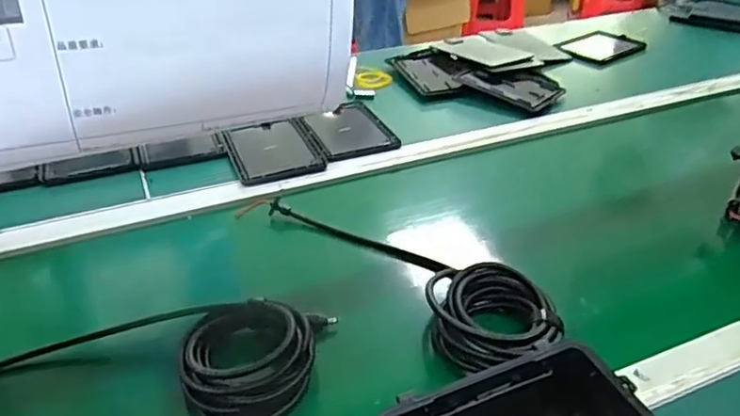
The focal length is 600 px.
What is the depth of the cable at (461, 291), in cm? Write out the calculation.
Edges: (238, 212), (563, 336)
Physical size ≈ 36.8 cm
Apparent size = √((563 - 238)² + (336 - 212)²) = 348 px
Depth = focal length · physical size / apparent size = 600 · 36.8 / 348 = 63.4 cm
